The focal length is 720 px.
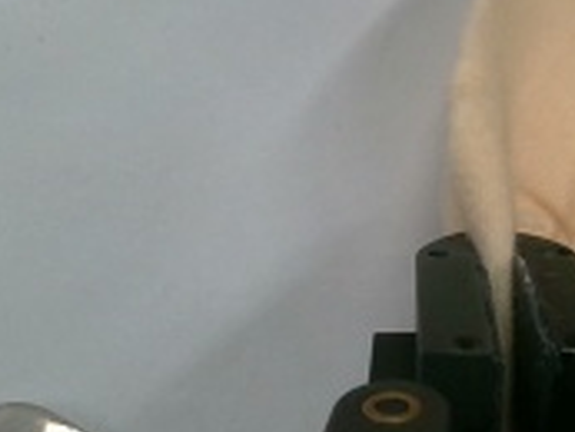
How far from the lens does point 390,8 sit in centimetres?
13.8

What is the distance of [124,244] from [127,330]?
14 mm

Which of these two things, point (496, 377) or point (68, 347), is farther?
point (68, 347)

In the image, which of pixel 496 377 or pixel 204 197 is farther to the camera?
pixel 204 197

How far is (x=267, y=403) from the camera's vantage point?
103 mm

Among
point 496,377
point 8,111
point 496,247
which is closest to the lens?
point 496,377

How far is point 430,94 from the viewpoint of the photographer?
0.416ft

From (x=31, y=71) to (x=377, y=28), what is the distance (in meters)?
0.059

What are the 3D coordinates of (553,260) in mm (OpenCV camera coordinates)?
(35, 6, 92)

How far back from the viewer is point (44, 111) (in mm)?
123

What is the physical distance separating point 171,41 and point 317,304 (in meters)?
0.053

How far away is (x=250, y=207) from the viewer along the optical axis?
11.7 centimetres

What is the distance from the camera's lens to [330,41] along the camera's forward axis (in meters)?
0.133

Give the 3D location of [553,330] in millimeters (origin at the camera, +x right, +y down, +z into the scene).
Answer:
(29, 12, 75)

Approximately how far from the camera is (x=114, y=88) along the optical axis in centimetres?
12.6

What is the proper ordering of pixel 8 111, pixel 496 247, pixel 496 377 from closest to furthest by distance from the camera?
pixel 496 377
pixel 496 247
pixel 8 111

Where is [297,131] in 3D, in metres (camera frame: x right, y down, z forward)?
(0.002, -0.014, 0.124)

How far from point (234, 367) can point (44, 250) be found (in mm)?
32

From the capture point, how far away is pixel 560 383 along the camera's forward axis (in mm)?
70

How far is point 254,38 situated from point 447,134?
1.51 inches

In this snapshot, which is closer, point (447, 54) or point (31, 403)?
point (31, 403)

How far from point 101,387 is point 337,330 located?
3.4cm

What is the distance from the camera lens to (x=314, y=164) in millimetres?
122
